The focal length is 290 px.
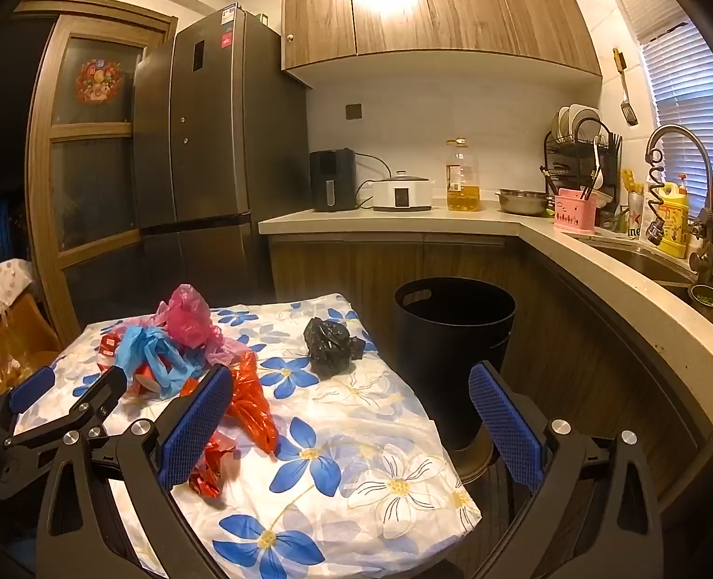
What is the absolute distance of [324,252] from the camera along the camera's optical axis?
1.084m

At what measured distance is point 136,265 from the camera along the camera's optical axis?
47.33 inches

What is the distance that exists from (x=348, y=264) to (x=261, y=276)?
363mm

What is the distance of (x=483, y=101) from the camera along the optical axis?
1163 mm

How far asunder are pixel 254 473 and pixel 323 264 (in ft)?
2.949

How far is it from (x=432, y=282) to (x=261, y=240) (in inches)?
30.72

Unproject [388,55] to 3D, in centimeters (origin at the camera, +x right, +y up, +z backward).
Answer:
(14.9, 101.5, -94.0)

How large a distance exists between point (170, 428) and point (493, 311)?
22.62 inches

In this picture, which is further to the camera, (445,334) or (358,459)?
(445,334)

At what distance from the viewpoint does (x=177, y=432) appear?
0.067 meters

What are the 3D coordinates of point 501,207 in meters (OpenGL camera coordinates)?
(0.740, 0.417, -1.296)

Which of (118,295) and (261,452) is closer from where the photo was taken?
(261,452)

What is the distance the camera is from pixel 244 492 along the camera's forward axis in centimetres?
23.1

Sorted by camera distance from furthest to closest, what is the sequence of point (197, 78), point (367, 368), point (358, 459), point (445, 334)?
1. point (197, 78)
2. point (367, 368)
3. point (445, 334)
4. point (358, 459)

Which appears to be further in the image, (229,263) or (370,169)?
(370,169)

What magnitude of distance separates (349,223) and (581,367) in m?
0.841

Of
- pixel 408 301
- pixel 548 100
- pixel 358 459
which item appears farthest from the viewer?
pixel 548 100

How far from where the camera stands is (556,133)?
955 mm

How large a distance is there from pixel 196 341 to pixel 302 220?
2.445ft

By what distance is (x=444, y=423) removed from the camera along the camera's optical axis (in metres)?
0.475

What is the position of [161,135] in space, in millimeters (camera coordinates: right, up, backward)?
(-864, 687, -927)

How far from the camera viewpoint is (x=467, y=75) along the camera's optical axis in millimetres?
1109

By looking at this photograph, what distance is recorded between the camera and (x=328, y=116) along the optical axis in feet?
4.578
